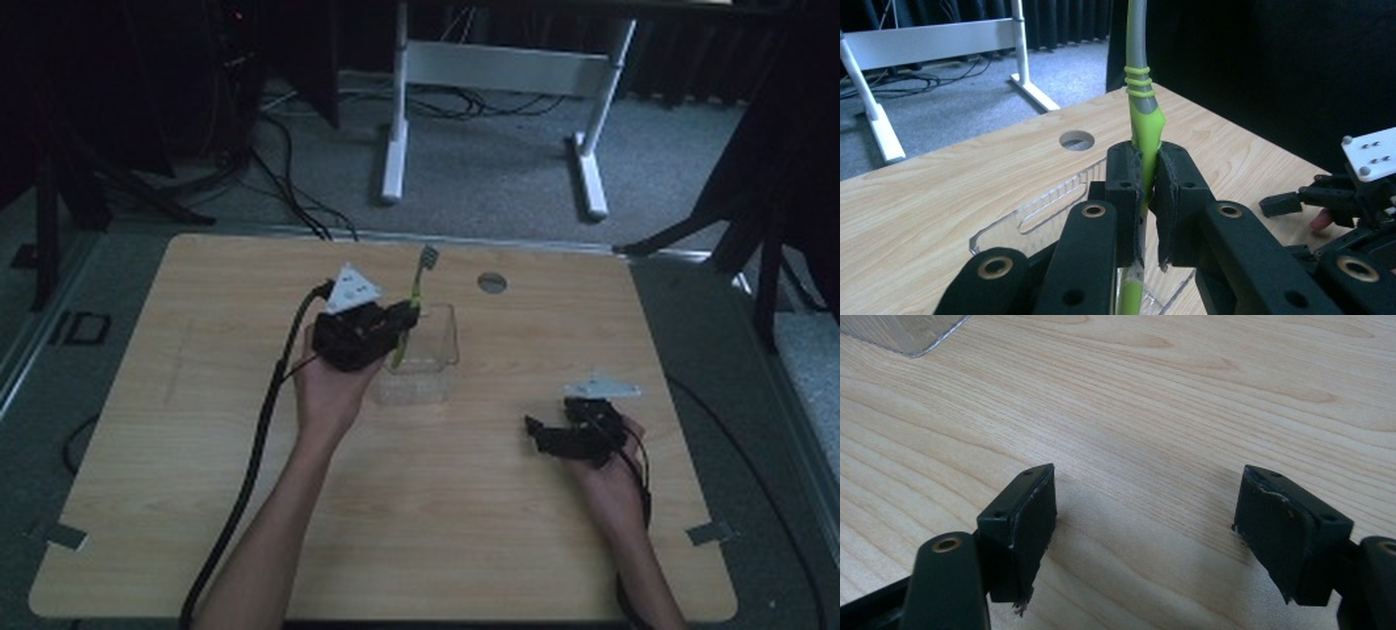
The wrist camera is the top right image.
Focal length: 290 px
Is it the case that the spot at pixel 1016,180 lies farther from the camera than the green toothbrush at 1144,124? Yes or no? yes
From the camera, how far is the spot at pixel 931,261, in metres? Its depth is about 0.248 metres.
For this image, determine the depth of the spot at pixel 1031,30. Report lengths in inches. Close to 84.4 inches.
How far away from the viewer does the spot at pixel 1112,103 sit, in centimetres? I'd say 50.4 centimetres.
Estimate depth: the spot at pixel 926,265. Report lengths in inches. 9.7 inches, roughly.
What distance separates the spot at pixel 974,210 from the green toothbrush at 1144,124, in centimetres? About 26.3 centimetres apart.
